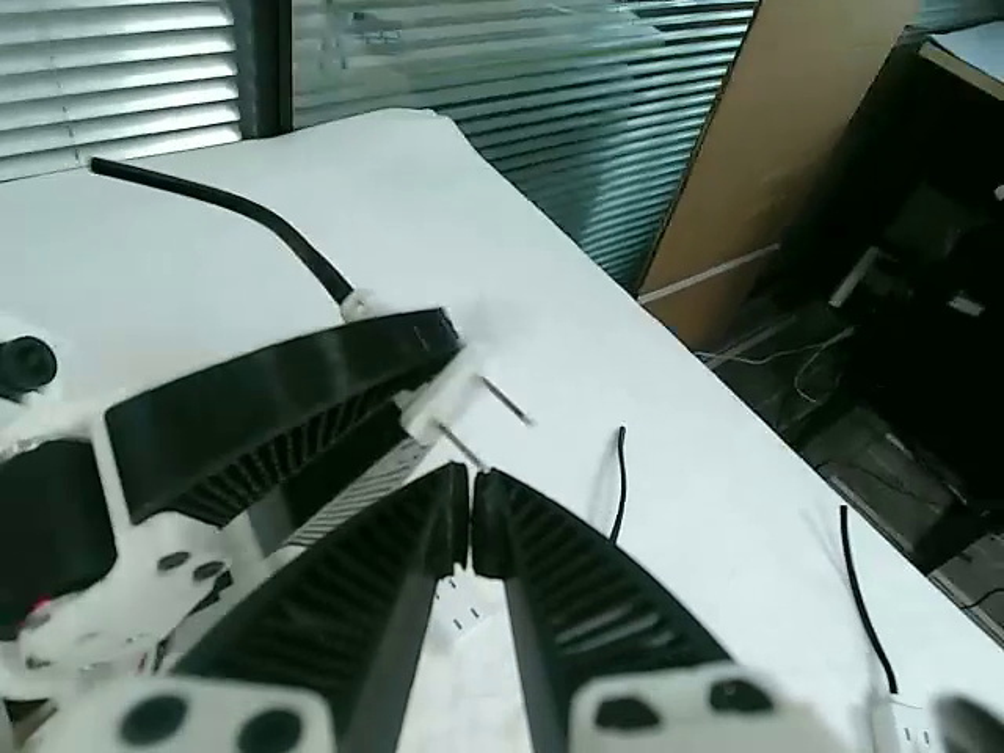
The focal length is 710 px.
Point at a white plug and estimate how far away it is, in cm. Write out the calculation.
Location: (901, 725)
Endpoints: (871, 724), (934, 724)
Size in pixels = 934 − 871 = 63 px
Physical size ≈ 4.0 cm
Depth = focal length × physical size ÷ size in pixels = 710 × 4.0 ÷ 63 = 45.1 cm
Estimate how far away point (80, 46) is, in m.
0.586
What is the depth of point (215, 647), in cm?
8.7
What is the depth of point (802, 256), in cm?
176.9
